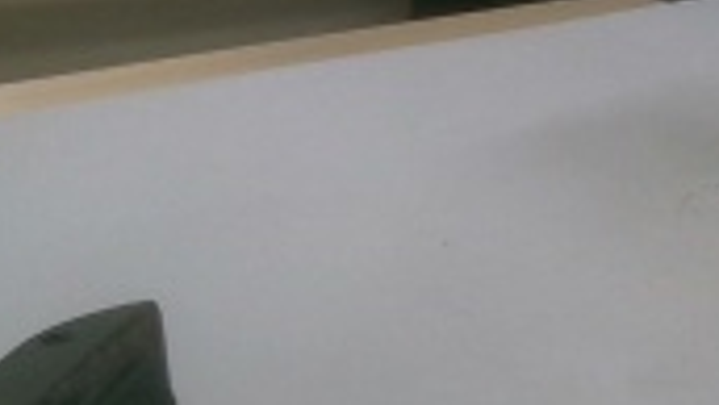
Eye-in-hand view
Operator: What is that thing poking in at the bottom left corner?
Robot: A dark gripper finger, probably
Operator: Am I right that pixel (31, 252) is closer to the camera than pixel (252, 14), or not?
Robot: Yes.
Operator: How far is pixel (507, 281) from me, looking through this camera?
Robot: 30.0 centimetres or so.
Operator: distance from pixel (507, 281) to the table located at (449, 198)?
Robot: About 6.5 centimetres, straight-line.
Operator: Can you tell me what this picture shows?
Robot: A blurry close view of a nearly bare, pale grey surface with a light tan edge along the top and a dark object poking in at a lower corner.
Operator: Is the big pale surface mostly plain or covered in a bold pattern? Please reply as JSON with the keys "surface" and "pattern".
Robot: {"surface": "big pale surface", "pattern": "mostly plain"}
Operator: Report the depth value at the table located at (449, 198).
Robot: Somewhere near 35.6 centimetres.
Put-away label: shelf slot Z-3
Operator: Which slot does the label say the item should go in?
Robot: Slot Z-3
